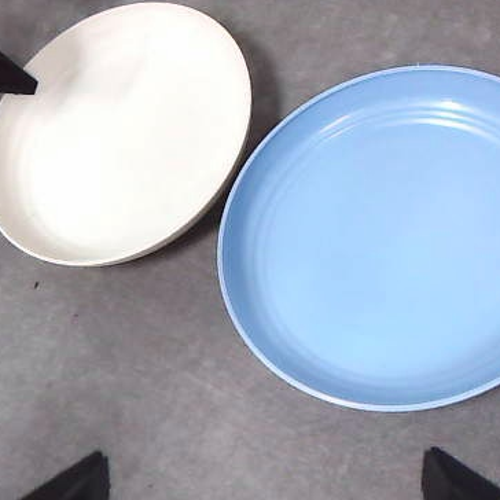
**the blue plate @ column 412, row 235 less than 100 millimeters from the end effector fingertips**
no

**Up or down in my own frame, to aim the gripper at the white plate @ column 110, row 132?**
up

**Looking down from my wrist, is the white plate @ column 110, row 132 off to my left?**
yes

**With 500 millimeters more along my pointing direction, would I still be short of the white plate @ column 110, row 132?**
no

